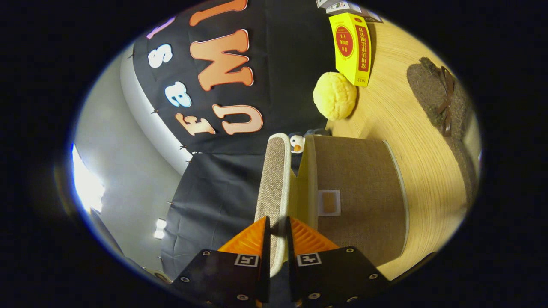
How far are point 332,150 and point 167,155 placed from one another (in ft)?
8.542

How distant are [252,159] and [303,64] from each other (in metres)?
0.925

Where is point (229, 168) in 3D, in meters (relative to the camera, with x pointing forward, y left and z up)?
(1.202, 0.437, -0.096)

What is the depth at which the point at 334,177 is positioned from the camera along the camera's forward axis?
0.174 metres

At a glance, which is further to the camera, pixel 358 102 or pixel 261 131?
pixel 261 131

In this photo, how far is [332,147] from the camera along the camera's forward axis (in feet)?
0.674

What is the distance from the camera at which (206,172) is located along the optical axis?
1206 millimetres

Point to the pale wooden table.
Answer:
(424,141)

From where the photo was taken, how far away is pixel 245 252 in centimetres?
7.5

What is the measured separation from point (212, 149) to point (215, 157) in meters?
0.103

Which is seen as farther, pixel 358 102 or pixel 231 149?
pixel 231 149

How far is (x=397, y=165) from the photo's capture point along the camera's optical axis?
0.561 feet

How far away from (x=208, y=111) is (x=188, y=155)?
120.6 centimetres

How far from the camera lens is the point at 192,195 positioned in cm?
105.4

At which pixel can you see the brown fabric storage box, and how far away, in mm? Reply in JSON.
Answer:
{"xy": [359, 192], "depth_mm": 156}

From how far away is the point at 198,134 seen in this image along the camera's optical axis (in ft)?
3.491

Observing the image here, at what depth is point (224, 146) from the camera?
116.4cm

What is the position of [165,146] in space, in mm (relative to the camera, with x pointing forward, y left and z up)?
(1618, 1697, 232)

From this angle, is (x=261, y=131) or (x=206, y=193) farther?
(x=206, y=193)
